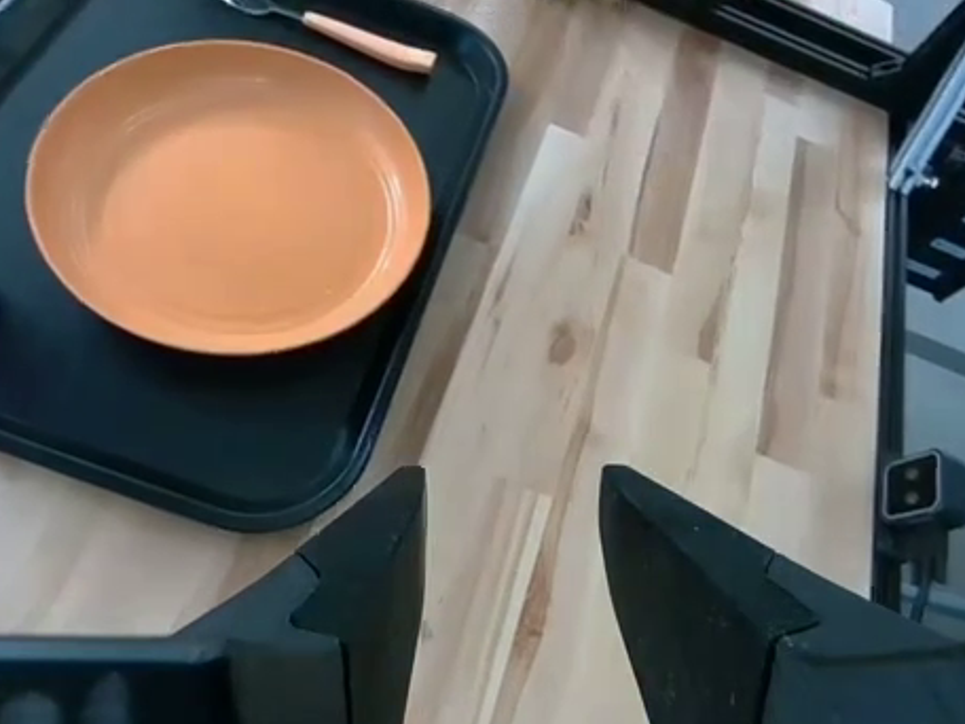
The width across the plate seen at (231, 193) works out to 0.252 m.
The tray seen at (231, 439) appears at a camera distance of 0.414 m.
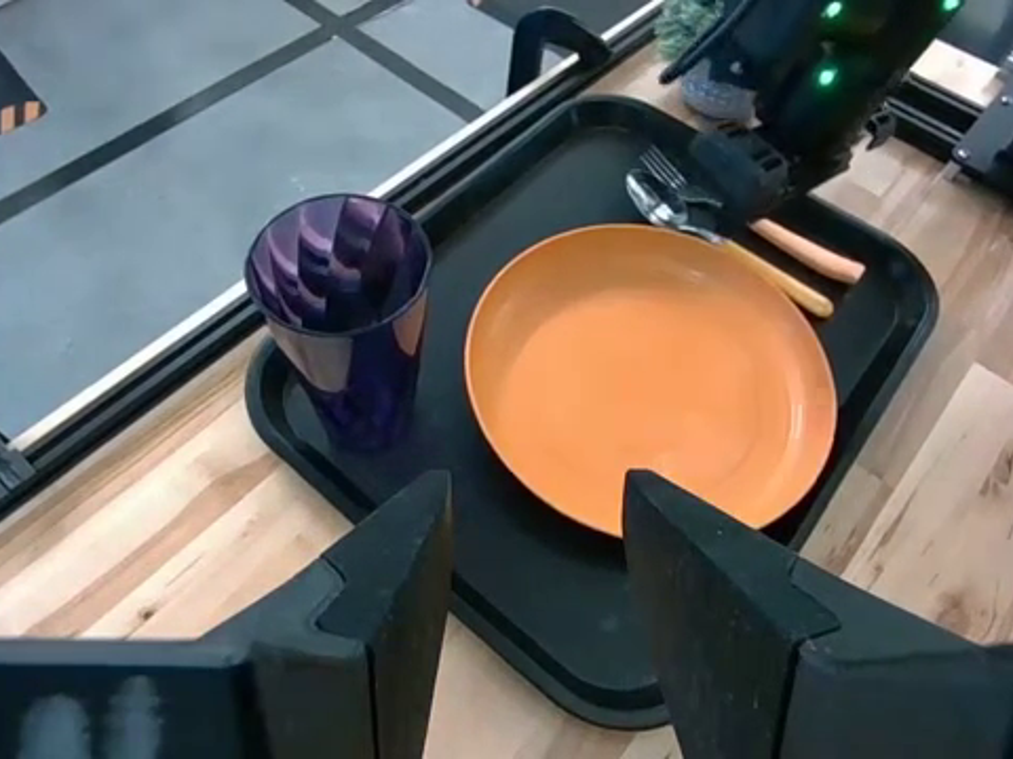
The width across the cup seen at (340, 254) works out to 0.078 m.
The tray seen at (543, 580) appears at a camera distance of 0.422 m.
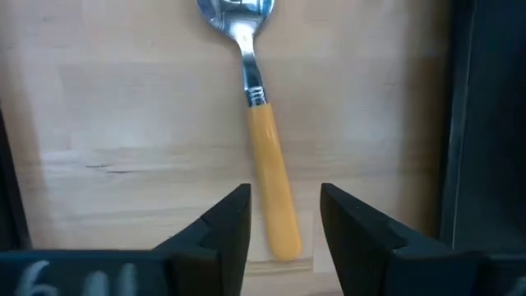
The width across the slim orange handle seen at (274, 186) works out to 0.017 m.
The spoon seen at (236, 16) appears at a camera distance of 0.138 m.
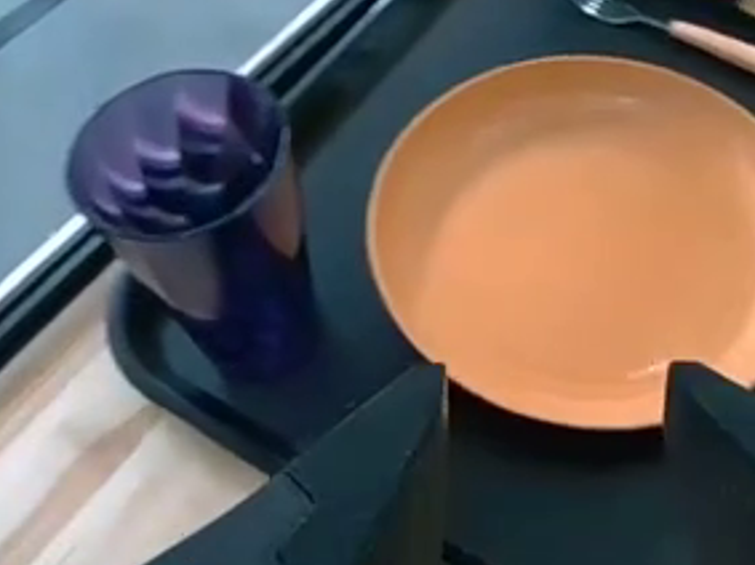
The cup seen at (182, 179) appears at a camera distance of 0.383 m.
